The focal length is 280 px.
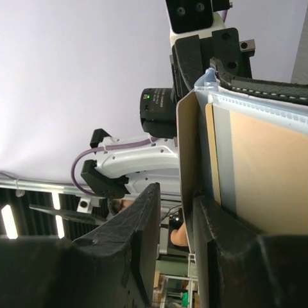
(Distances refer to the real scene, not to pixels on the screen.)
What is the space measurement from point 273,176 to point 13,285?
0.246 ft

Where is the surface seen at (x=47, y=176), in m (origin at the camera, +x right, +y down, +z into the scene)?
(-0.350, 0.076, 0.960)

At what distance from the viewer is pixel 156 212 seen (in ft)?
0.393

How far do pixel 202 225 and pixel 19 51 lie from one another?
862mm

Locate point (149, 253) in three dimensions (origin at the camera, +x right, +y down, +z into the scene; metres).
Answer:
(-0.001, 0.035, 0.098)

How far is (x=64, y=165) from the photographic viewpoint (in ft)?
3.045

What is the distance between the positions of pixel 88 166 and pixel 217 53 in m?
0.321

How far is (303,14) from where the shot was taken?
61.6 centimetres

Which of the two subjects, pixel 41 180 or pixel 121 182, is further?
pixel 41 180

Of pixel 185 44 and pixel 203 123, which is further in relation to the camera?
pixel 185 44

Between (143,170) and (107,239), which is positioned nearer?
(107,239)

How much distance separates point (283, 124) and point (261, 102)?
0.038 feet

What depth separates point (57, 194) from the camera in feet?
3.289

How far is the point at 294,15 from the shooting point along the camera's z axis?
2.077 ft

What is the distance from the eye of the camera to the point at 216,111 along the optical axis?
10.7 centimetres

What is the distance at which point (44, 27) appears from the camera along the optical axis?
0.760m

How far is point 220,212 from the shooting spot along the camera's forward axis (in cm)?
9.9
